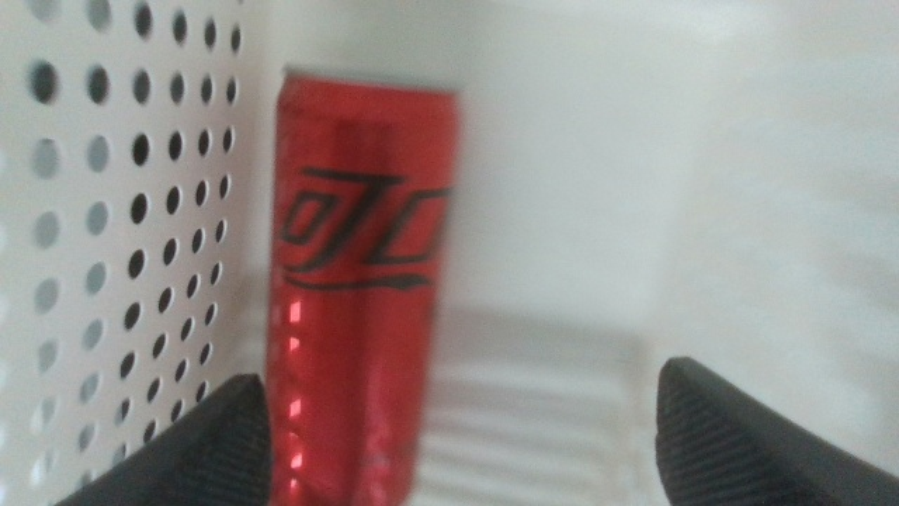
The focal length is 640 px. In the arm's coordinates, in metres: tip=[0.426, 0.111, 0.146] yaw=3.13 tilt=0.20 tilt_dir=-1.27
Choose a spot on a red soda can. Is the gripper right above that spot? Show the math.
Red soda can: pixel (363, 281)
Going straight down, the gripper lands at: (481, 281)
Error right in the picture ≈ -0.036 m
Error up in the picture ≈ 0.009 m
Picture right, in the arm's axes = (cos(yaw), sin(yaw)) = (cos(3.13), sin(3.13)) = (-1.000, 0.012)
Picture up, in the arm's axes = (-sin(yaw), cos(yaw)) = (-0.012, -1.000)
Move = error right × picture right + error up × picture up = -0.036 × (-1.000, 0.012) + 0.009 × (-0.012, -1.000) = (0.036, -0.009) m
New position = tip + move = (0.426, 0.111) + (0.036, -0.009) = (0.462, 0.102) m
Length of the move = √(0.036² + (-0.009)²) = 0.037 m
Lined up (within 0.02 m)? 0.037 ≥ 0.02, so no
